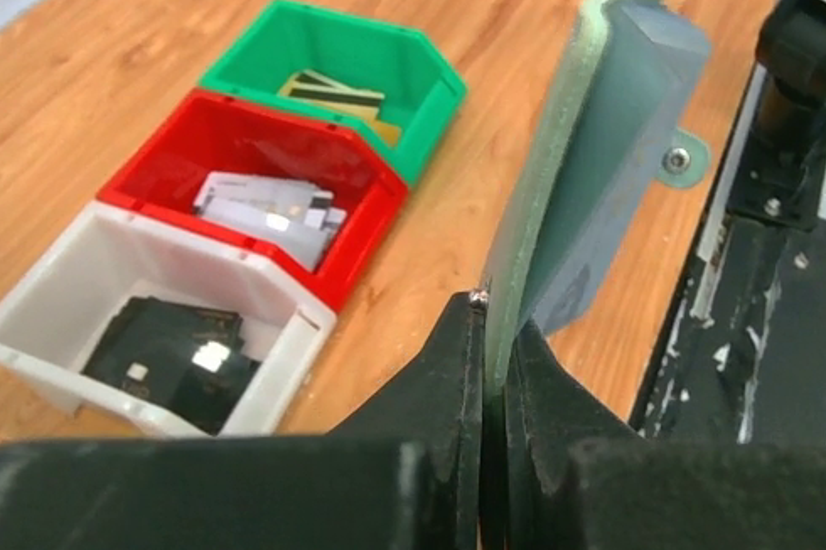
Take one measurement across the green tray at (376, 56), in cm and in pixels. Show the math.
True span ≈ 18.5 cm
Edge pixels: (248, 28), (447, 125)
Span in pixels = √((447 - 248)² + (125 - 28)²) = 221 px
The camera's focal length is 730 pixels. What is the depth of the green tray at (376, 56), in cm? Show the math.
Depth = focal length · true span / span in pixels = 730 · 18.5 / 221 = 61.1 cm
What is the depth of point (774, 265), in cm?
55.7
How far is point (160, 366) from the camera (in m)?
0.48
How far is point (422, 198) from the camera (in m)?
0.60
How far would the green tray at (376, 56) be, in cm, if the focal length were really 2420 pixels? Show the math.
Depth = focal length · true span / span in pixels = 2420 · 18.5 / 221 = 202.6 cm
